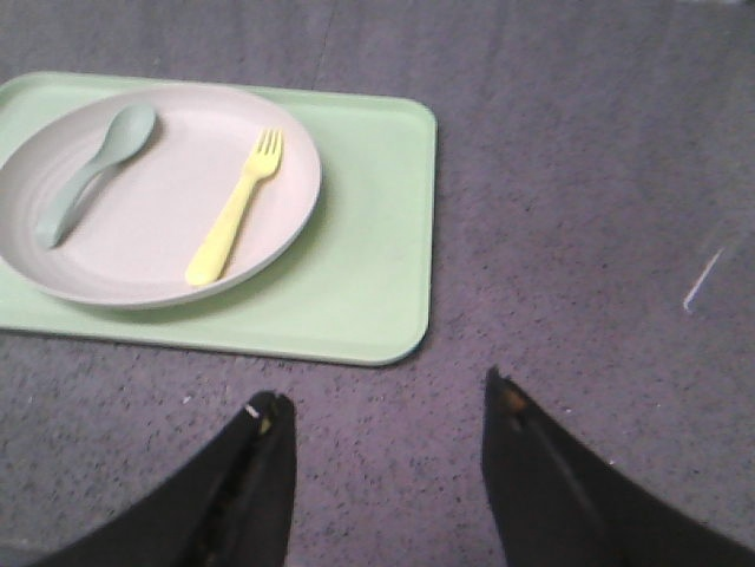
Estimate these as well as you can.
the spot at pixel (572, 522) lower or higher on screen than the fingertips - lower
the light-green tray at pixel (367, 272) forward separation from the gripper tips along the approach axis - 10.6 inches
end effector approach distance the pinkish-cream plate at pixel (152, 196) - 12.7 inches
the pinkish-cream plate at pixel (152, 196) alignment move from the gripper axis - 6.6 inches left, 1.2 inches down
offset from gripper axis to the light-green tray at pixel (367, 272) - 0.4 inches left, 2.7 inches down
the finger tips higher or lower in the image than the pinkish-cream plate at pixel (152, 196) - lower
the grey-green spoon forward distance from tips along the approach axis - 12.8 inches
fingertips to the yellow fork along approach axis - 11.9 inches
